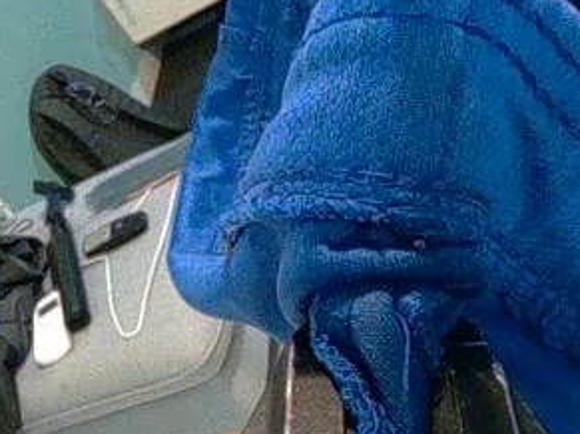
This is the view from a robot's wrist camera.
does the grey case located at (106,357) sit further than 1.6 m away from the lens
Reply YES or NO.
Answer:
NO
does the spot at pixel (401,353) sit further than 0.032 m away from the lens
Reply YES or NO.
Answer:
YES
does the spot at pixel (258,78) sit further than 0.2 m away from the lens
Reply YES or NO.
Answer:
NO
does the spot at pixel (457,407) sit further than 0.043 m away from the lens
Reply YES or NO.
Answer:
YES
does the spot at pixel (445,345) sit further than 0.1 m away from the lens
Reply YES or NO.
Answer:
NO
does the spot at pixel (569,273) sit further than 0.05 m away from the lens
Reply YES or NO.
Answer:
YES
What's the distance between the grey case located at (106,357) and the spot at pixel (569,273)?
Answer:
~0.926 m
At what distance from the camera does the spot at pixel (399,383) appear?
Answer:
~0.077 m
